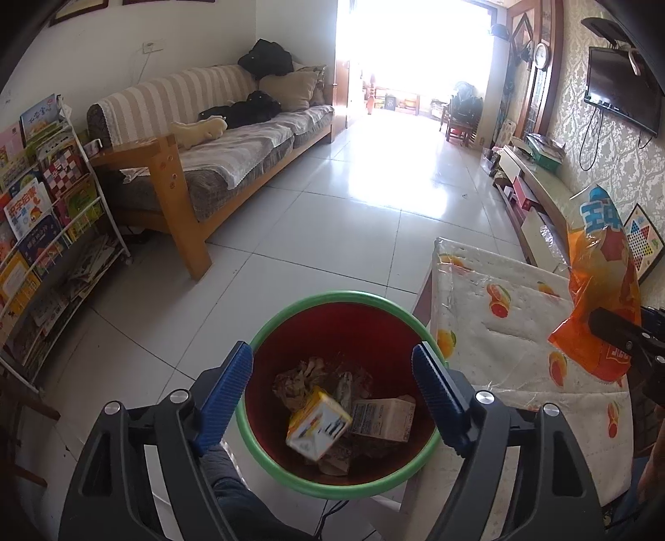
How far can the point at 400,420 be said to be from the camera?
256mm

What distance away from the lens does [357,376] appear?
1.279 feet

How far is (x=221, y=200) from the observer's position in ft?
3.004

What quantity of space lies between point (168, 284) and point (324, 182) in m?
1.107

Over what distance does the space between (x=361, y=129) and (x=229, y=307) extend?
266.3cm

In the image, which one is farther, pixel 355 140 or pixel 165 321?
pixel 355 140

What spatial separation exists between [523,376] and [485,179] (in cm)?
223.3

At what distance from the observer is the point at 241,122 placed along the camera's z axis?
1.276 m

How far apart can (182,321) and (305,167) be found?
1370 millimetres

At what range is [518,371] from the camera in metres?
0.287

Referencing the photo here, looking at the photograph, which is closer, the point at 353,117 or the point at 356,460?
the point at 356,460

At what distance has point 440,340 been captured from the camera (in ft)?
1.074

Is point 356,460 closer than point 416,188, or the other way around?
point 356,460

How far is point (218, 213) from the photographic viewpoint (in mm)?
966

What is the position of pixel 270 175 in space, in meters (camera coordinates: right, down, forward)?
(-0.337, -0.568, 1.276)

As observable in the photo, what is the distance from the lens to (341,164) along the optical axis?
70.36 inches

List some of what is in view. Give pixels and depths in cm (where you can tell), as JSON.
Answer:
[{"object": "fruit-print cover", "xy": [499, 316], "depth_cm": 35.5}, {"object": "wooden sofa", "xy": [216, 150], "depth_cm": 98.2}, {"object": "white carton", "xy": [385, 418], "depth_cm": 26.3}, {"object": "green-rimmed red trash bin", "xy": [291, 304]}, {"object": "yellow tea carton", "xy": [318, 423], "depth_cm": 20.8}, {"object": "bookshelf rack", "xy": [93, 172]}]

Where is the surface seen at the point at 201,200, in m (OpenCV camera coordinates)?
(-0.479, -0.291, 0.811)
